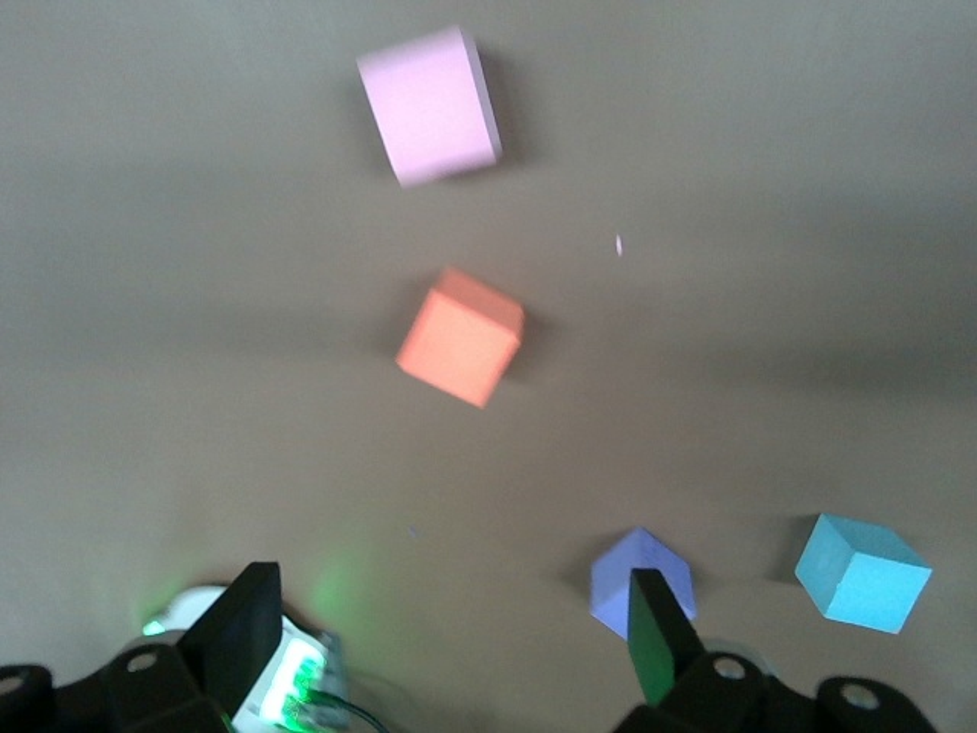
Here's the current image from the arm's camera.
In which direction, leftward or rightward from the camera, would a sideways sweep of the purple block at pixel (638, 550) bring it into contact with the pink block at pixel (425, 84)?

Leftward.

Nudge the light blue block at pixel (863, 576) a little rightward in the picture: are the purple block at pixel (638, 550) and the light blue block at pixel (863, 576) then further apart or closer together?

Further apart.

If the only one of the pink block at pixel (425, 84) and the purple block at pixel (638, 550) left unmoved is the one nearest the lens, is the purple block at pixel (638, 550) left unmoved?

No.

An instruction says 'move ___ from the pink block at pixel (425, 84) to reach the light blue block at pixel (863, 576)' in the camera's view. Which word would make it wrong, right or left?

Left.

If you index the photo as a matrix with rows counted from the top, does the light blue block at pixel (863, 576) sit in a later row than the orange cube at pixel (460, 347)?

Yes.

